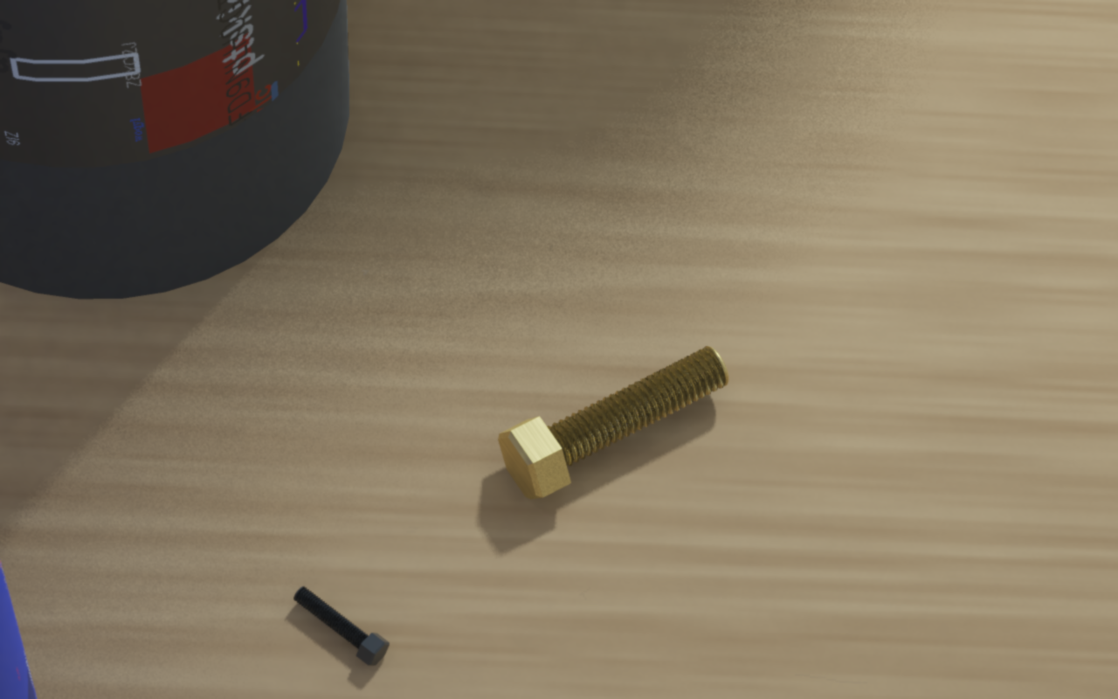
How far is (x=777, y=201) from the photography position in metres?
0.52

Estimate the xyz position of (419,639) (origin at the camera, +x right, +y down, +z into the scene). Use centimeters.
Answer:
(-2.3, 4.8, 46.8)

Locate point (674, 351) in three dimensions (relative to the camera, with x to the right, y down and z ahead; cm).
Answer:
(2.0, 0.0, 50.0)

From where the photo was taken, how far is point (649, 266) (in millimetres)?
509

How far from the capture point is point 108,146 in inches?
18.21

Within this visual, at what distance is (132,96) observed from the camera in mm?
453

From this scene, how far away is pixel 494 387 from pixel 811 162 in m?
0.08

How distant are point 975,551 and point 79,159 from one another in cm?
16.4

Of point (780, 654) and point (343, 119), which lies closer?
point (780, 654)

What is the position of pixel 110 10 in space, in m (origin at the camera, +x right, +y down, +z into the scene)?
(-0.069, -0.052, 0.434)

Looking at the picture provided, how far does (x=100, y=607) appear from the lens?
469 millimetres

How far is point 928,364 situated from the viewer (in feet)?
1.64

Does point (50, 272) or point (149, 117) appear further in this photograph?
point (50, 272)

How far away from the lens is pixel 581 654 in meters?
0.47

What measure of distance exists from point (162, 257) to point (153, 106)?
0.141 feet

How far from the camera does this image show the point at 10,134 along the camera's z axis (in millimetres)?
460

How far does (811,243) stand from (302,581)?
114mm

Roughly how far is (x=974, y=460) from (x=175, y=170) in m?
0.15

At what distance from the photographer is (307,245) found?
50.8cm

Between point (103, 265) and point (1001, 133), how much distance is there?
0.551 ft
